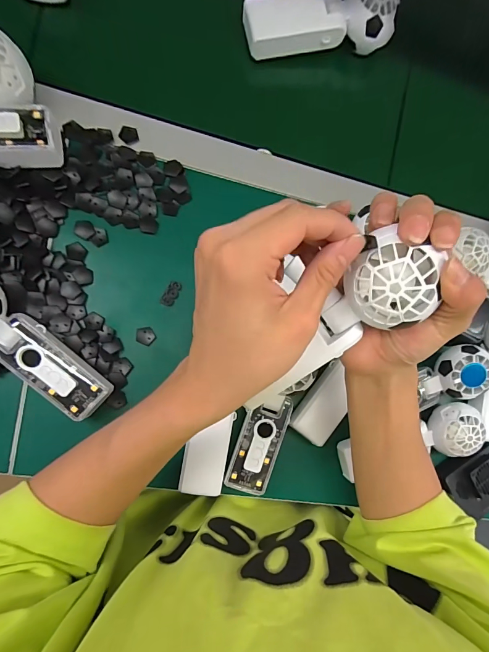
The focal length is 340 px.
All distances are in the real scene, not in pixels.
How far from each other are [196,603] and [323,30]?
1.847 ft

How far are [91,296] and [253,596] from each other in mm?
322

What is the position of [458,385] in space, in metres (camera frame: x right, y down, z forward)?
(0.245, 0.070, 0.362)

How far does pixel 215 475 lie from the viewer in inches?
13.43

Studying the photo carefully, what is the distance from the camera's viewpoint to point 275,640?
16.8 cm

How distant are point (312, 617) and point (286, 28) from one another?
55.5 cm

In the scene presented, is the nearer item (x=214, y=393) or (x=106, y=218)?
(x=214, y=393)

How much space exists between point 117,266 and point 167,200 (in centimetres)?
8.9

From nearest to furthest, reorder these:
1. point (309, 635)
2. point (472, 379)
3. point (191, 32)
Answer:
point (309, 635) < point (472, 379) < point (191, 32)

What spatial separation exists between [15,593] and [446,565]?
1.080ft

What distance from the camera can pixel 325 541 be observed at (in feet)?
0.891

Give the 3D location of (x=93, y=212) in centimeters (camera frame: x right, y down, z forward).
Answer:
(-15.1, -10.7, 40.2)

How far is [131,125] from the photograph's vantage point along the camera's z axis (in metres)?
0.422

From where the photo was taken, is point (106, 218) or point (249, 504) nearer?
point (249, 504)

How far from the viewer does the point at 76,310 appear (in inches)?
15.05

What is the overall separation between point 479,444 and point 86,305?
1.479 ft

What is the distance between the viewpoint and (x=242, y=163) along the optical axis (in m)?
0.435

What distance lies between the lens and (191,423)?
212 mm

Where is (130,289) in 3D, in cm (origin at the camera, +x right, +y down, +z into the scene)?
(-11.8, -3.1, 39.5)

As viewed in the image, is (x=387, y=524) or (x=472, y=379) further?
(x=472, y=379)

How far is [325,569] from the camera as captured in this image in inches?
9.22

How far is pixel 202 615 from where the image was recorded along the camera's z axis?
181 mm

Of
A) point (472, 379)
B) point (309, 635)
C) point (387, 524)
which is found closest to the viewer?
point (309, 635)
